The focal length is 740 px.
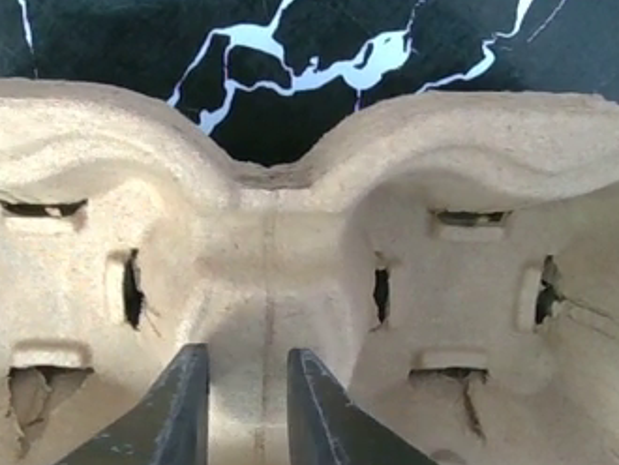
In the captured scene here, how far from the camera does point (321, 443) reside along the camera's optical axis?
3.67 inches

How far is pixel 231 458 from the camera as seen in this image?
0.489ft

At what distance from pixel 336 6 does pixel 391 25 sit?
16 millimetres

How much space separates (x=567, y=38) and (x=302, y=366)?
13.8 cm

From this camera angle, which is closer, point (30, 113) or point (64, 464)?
point (64, 464)

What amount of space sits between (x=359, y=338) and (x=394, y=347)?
0.123ft

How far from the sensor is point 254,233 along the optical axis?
0.464 ft

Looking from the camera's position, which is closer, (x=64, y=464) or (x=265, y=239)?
(x=64, y=464)

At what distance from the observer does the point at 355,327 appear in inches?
6.04

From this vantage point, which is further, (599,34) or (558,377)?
(599,34)

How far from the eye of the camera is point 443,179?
152 mm

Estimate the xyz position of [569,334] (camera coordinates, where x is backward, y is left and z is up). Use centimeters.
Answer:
(-18.9, -6.5, -2.6)

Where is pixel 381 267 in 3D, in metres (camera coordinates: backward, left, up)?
(-0.189, -0.018, -0.009)

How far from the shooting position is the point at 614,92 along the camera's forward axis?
0.723 ft

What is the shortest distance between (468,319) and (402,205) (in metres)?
0.04

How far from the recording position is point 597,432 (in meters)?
0.18

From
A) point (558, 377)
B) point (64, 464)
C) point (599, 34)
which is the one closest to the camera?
point (64, 464)

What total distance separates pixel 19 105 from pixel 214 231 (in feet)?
0.14

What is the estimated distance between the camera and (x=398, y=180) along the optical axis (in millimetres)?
155

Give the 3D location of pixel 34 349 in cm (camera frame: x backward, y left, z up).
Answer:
(-18.4, 7.1, -3.0)

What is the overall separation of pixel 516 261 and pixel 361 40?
2.90 inches

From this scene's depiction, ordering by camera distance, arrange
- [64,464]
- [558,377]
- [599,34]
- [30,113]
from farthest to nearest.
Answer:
[599,34] > [558,377] > [30,113] > [64,464]

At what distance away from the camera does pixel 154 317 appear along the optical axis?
0.544 ft
